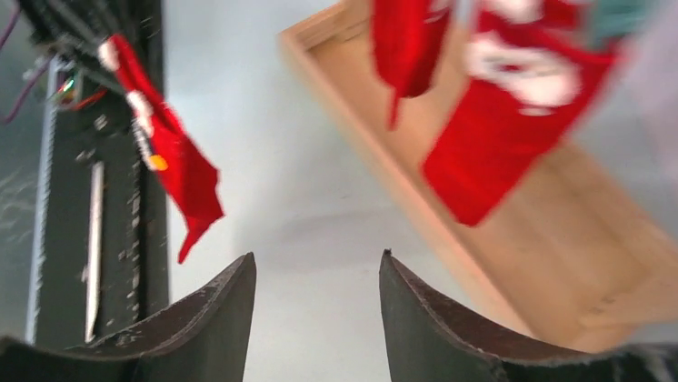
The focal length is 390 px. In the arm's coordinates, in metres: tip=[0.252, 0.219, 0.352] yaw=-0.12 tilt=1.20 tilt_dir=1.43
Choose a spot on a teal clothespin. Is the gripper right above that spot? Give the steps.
Teal clothespin: at (616, 17)
Spot straight below the gripper: (308, 318)
Error right in the picture: about 0.114 m
Error up in the picture: about 0.089 m
Picture right, in the arm's axes = (cos(yaw), sin(yaw)) = (cos(-0.12), sin(-0.12)) = (0.993, -0.120)
Picture up, in the arm's axes = (-sin(yaw), cos(yaw)) = (0.120, 0.993)
Move = error right * picture right + error up * picture up = 0.114 * (0.993, -0.120) + 0.089 * (0.120, 0.993) = (0.124, 0.075) m
New position = tip + move = (0.252, 0.219) + (0.124, 0.075) = (0.376, 0.294) m
Length of the move = sqrt(0.124^2 + 0.075^2) = 0.145 m
Lined up (within 0.02 m)? 0.145 >= 0.02, so no
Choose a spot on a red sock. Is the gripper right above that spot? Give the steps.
Red sock: at (520, 108)
Spot straight below the gripper: (308, 318)
Error right in the picture: about 0.117 m
Error up in the picture: about 0.098 m
Picture right, in the arm's axes = (cos(yaw), sin(yaw)) = (cos(-0.12), sin(-0.12)) = (0.993, -0.120)
Picture up, in the arm's axes = (-sin(yaw), cos(yaw)) = (0.120, 0.993)
Move = error right * picture right + error up * picture up = 0.117 * (0.993, -0.120) + 0.098 * (0.120, 0.993) = (0.128, 0.083) m
New position = tip + move = (0.252, 0.219) + (0.128, 0.083) = (0.380, 0.302) m
Length of the move = sqrt(0.128^2 + 0.083^2) = 0.153 m
Lined up (within 0.02 m)? 0.153 >= 0.02, so no
